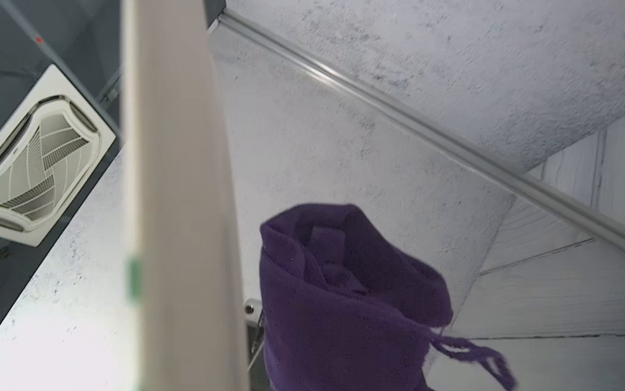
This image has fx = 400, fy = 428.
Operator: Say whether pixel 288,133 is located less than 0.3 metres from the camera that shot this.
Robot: No
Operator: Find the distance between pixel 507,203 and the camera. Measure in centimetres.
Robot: About 83.7 centimetres
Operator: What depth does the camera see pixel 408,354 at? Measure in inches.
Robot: About 8.6 inches
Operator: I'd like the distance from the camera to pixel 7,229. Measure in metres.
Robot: About 1.765 metres
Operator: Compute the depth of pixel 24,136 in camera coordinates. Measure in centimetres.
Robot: About 155.5 centimetres
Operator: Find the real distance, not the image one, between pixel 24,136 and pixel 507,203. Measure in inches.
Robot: About 71.1 inches
